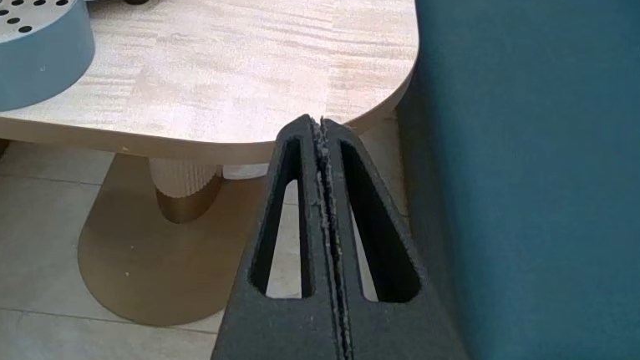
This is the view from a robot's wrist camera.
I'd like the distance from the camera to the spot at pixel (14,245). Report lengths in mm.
1002 mm.
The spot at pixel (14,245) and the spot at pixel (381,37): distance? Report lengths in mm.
906 mm.
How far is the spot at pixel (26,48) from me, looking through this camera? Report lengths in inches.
11.8 in.
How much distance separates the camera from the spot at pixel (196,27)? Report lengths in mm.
402 mm.
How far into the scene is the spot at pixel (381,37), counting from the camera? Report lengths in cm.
42.1 cm.
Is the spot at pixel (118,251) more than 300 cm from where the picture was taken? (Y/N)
N.
